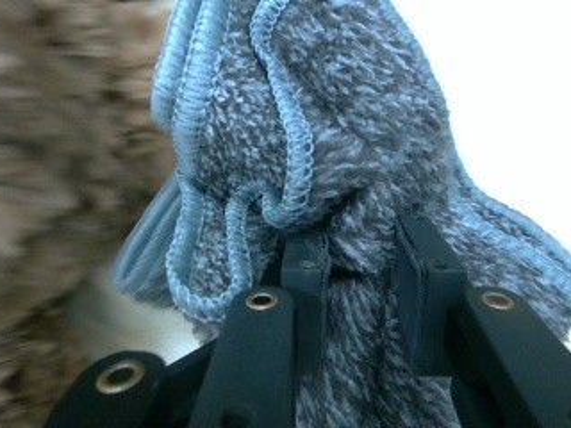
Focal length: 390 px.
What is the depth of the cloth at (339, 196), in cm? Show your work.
True size ≈ 7.9 cm
Endpoints: (183, 311), (447, 117)
Size in the image = √((447 − 183)² + (311 − 117)²) = 328 px
Depth = focal length × true size / size in the image = 390 × 7.9 / 328 = 9.4 cm
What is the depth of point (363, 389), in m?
0.084
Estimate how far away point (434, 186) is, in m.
0.098
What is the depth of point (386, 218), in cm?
9.1
